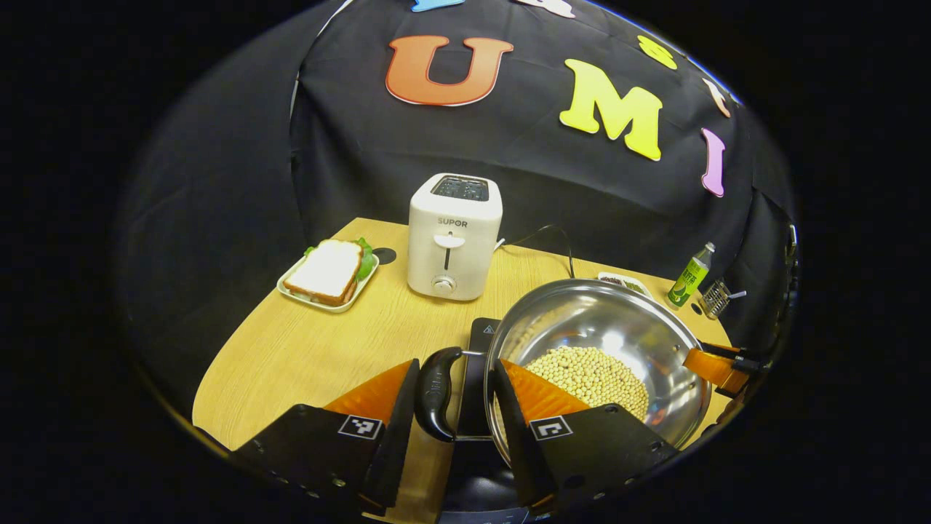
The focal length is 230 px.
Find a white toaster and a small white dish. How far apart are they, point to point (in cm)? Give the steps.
White toaster: pixel (454, 220), depth ~ 26.2 cm
Small white dish: pixel (299, 297), depth ~ 26.0 cm
Offset across the image ~ 24.0 cm
Depth offset = 26.2 - 26.0 = 0.2 cm
Total distance = sqrt(offset across the image**2 + depth offset**2) = sqrt(24.0**2 + 0.2**2) = 24.0 cm
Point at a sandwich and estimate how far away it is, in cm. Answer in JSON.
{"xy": [337, 263], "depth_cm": 29.9}
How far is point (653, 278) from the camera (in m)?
0.507
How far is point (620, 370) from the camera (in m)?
0.187
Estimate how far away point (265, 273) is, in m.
0.426
